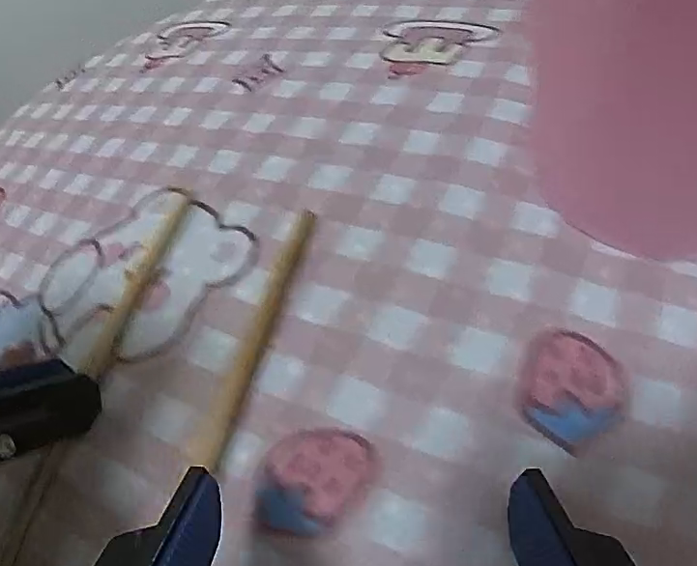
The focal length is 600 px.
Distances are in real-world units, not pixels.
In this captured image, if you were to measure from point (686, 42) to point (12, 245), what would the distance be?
0.253m

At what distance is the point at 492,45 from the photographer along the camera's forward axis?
0.235 metres

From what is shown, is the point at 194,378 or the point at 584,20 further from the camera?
the point at 194,378

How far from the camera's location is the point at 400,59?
0.795 ft

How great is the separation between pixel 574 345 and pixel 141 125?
0.701 feet

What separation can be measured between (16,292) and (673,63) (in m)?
0.229

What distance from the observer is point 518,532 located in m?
0.106

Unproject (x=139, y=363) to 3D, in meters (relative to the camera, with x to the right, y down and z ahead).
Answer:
(-0.063, 0.024, 0.172)

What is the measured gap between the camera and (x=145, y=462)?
150mm

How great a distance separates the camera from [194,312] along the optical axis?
18.0 centimetres

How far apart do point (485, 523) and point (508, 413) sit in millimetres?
27

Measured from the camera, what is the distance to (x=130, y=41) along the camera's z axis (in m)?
0.339

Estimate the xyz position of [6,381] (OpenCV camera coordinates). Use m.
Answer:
(-0.096, 0.026, 0.147)

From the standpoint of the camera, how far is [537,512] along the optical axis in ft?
0.321

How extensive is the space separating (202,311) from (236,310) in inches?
0.46

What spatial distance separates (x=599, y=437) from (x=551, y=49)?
0.307 feet

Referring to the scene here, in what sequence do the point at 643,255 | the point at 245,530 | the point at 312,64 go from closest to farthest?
the point at 245,530 < the point at 643,255 < the point at 312,64

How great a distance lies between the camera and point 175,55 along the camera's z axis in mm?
302

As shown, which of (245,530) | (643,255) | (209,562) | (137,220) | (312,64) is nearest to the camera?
(209,562)

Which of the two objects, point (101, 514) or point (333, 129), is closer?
point (101, 514)

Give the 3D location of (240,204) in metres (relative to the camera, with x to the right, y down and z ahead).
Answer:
(-0.038, -0.028, 0.206)

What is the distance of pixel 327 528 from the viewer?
0.422ft

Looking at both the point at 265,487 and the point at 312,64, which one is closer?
the point at 265,487
